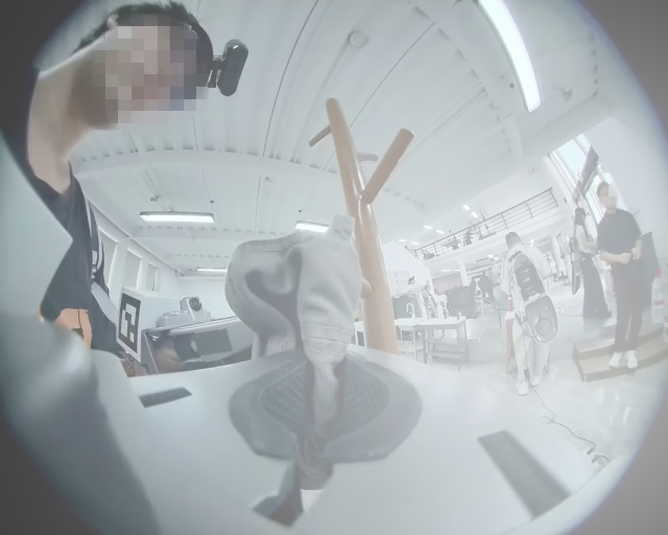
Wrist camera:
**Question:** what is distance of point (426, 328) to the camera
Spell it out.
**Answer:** eight feet

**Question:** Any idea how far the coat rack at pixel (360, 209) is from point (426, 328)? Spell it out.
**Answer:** ten feet

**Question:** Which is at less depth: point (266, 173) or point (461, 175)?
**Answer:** point (266, 173)

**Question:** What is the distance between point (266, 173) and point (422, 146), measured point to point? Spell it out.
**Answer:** six feet

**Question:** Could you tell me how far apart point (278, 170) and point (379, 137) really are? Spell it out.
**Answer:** four feet

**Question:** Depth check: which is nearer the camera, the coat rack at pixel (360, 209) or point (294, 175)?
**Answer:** the coat rack at pixel (360, 209)

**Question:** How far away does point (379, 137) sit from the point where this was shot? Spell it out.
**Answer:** five feet

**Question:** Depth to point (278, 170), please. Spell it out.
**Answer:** five feet

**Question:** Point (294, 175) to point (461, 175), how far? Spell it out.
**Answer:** eight feet

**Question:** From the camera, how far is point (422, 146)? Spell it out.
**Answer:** five feet

